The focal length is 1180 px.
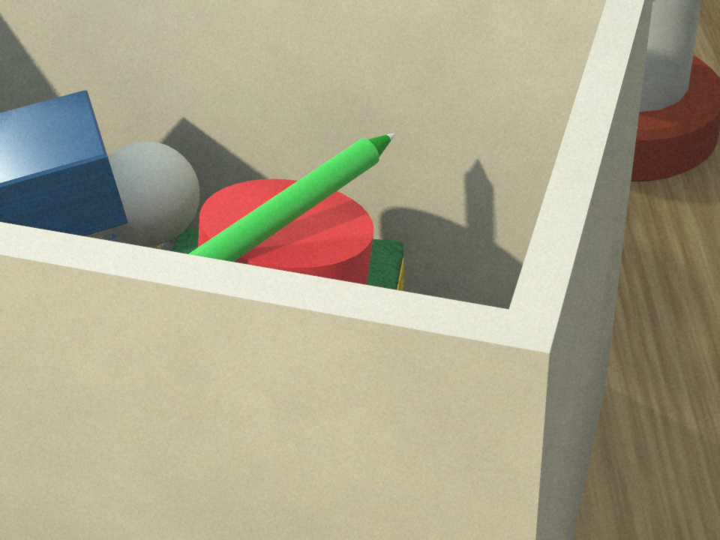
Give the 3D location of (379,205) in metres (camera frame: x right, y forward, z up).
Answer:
(0.008, 0.498, 0.027)

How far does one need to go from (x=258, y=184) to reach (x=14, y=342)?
137 mm

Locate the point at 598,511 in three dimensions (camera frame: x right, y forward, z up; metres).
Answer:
(0.099, 0.491, -0.101)

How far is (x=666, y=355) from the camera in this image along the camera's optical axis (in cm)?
55.5

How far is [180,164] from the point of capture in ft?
1.554

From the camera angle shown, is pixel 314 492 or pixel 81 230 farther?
pixel 81 230

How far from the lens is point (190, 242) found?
0.484 m

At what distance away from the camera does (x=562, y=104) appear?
438 millimetres

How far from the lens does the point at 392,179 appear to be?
0.486m

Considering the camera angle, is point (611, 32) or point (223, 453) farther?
point (611, 32)

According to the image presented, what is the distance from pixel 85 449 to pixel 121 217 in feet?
0.402

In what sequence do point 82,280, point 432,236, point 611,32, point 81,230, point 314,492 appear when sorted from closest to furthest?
point 82,280
point 314,492
point 611,32
point 81,230
point 432,236

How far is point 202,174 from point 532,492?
0.890ft

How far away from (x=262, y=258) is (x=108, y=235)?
0.163 metres

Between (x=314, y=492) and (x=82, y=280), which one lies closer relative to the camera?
(x=82, y=280)

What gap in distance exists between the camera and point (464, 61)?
17.27 inches

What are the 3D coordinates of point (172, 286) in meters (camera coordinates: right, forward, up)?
(-0.045, 0.281, -0.004)

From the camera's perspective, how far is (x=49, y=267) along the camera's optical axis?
29.0cm

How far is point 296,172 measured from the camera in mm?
500

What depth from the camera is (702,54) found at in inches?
29.46

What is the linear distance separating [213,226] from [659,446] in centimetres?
23.2

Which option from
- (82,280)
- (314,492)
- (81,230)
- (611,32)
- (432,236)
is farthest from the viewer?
(432,236)

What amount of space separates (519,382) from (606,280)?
15.9cm
